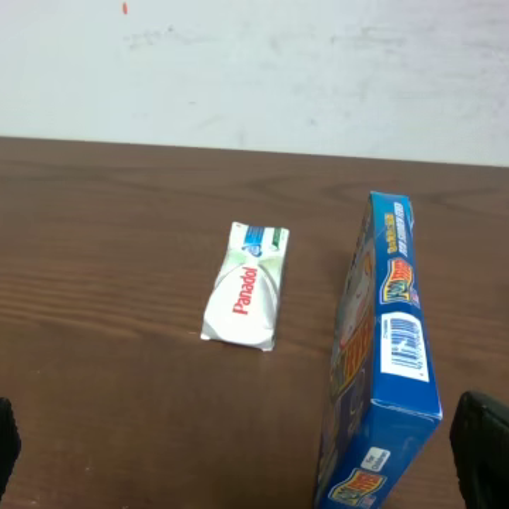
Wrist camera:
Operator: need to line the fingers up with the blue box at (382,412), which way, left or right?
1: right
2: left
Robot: 1
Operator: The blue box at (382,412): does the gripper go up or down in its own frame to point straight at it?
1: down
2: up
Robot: 1
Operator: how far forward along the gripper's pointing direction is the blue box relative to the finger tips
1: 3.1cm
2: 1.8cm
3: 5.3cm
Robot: 3
